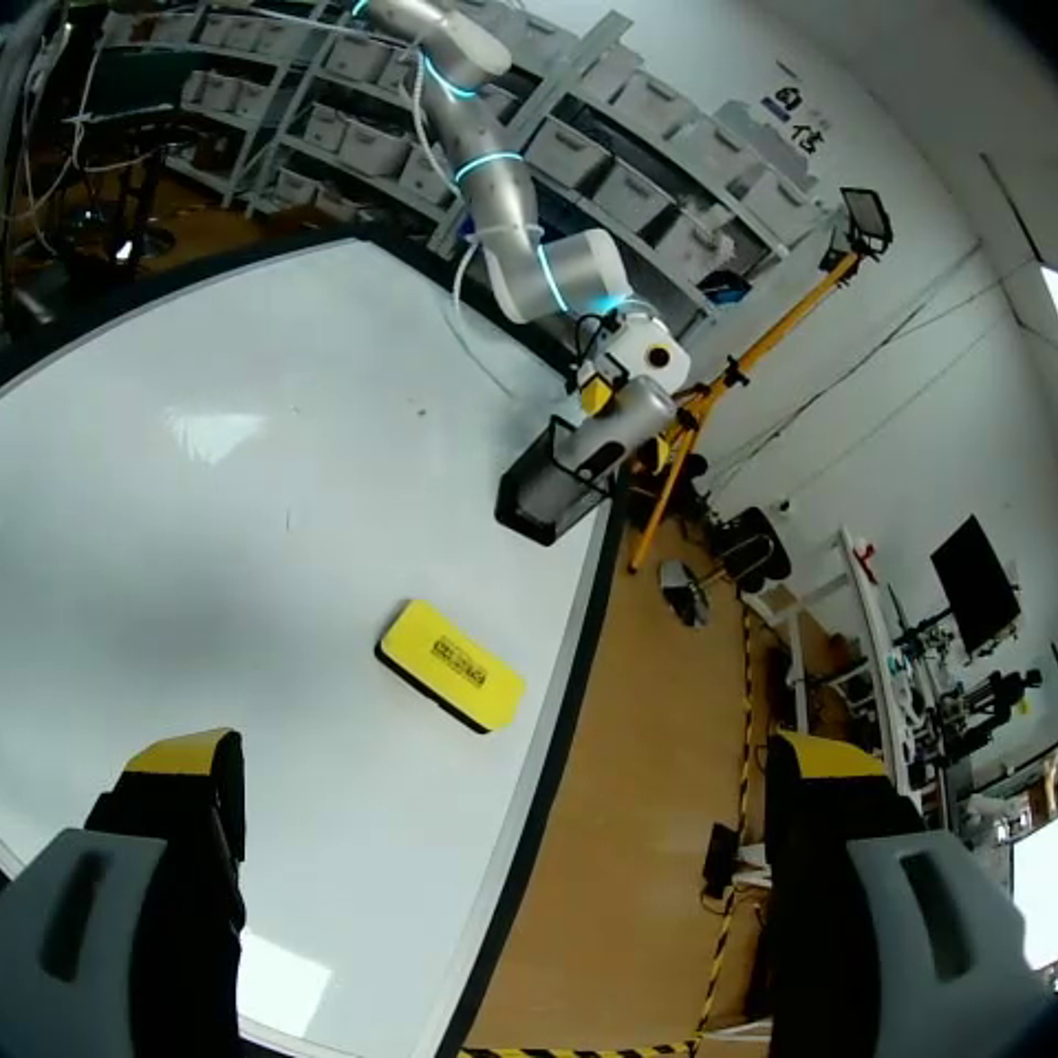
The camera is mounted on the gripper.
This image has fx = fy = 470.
The yellow eraser at [433, 655] has a depth from the camera of 32.5 centimetres.
The longest side of the yellow eraser at [433, 655] is approximately 11.2 centimetres.
